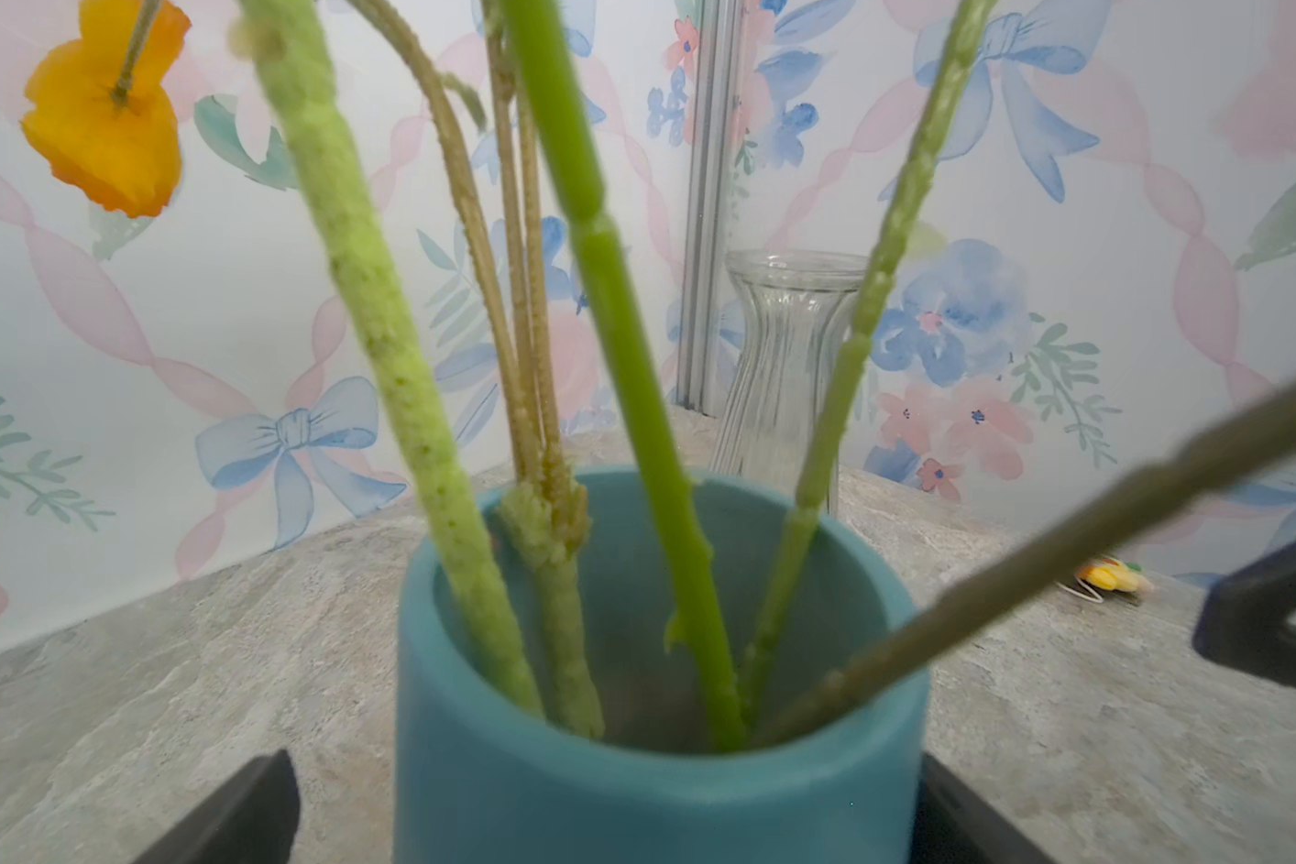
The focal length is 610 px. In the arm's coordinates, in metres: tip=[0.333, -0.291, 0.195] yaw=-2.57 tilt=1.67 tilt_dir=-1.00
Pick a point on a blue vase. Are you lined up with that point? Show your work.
Blue vase: pixel (631, 852)
Going straight down, the gripper lands at: (584, 789)
Error right in the image ≈ 0.005 m
Error up in the image ≈ -0.028 m
Image right, in the arm's axes = (cos(yaw), sin(yaw)) = (cos(-2.57), sin(-2.57)) = (-0.841, -0.541)
Image up, in the arm's axes = (-sin(yaw), cos(yaw)) = (0.541, -0.841)
Move = error right × image right + error up × image up = 0.005 × (-0.841, -0.541) + (-0.028) × (0.541, -0.841) = (-0.019, 0.021) m
New position = tip + move = (0.333, -0.291) + (-0.019, 0.021) = (0.314, -0.270) m
Distance to move = √((-0.019)² + 0.021²) = 0.028 m
Lined up (within 0.02 m)? 0.028 ≥ 0.02, so no
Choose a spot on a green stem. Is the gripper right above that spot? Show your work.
Green stem: pixel (827, 432)
Going straight down, the gripper lands at: (584, 789)
Error right in the image ≈ 0.040 m
Error up in the image ≈ 0.024 m
Image right, in the arm's axes = (cos(yaw), sin(yaw)) = (cos(-2.57), sin(-2.57)) = (-0.841, -0.541)
Image up, in the arm's axes = (-sin(yaw), cos(yaw)) = (0.541, -0.841)
Move = error right × image right + error up × image up = 0.040 × (-0.841, -0.541) + 0.024 × (0.541, -0.841) = (-0.021, -0.042) m
New position = tip + move = (0.333, -0.291) + (-0.021, -0.042) = (0.312, -0.333) m
Distance to move = √((-0.021)² + (-0.042)²) = 0.047 m
Lined up (within 0.02 m)? 0.047 ≥ 0.02, so no
